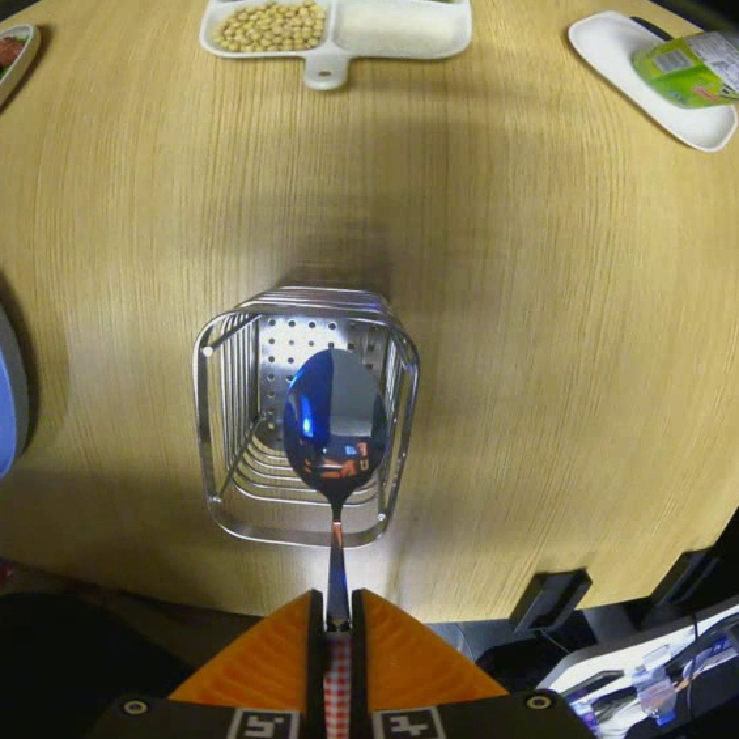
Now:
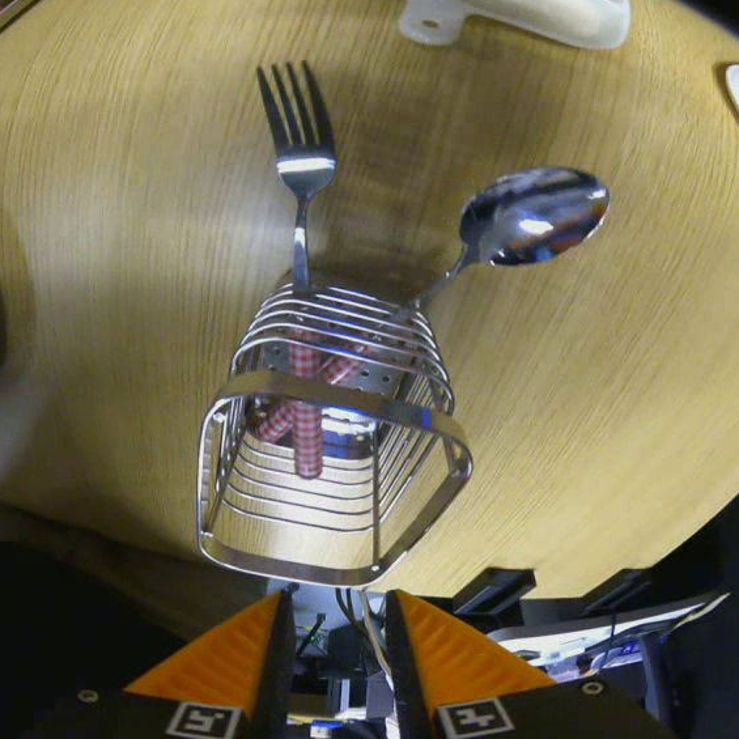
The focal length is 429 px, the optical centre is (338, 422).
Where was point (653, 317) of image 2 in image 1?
[595, 268]
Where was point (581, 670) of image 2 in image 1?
[674, 682]
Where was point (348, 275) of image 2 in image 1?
[316, 281]
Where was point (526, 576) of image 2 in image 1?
[578, 577]
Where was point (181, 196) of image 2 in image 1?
[178, 245]
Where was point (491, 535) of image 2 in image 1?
[525, 538]
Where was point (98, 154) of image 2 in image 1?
[110, 221]
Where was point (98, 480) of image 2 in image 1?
[134, 530]
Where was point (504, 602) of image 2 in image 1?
[563, 612]
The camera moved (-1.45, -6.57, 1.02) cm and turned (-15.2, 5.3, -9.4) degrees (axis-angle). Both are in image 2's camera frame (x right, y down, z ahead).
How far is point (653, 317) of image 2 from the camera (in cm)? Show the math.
Same point in image 1: (595, 268)
Lens distortion: too large to triangulate
Estimated depth ≈ 17.3 cm
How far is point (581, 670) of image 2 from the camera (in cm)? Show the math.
Same point in image 1: (674, 682)
Lens distortion: too large to triangulate
Estimated depth ≈ 51.2 cm
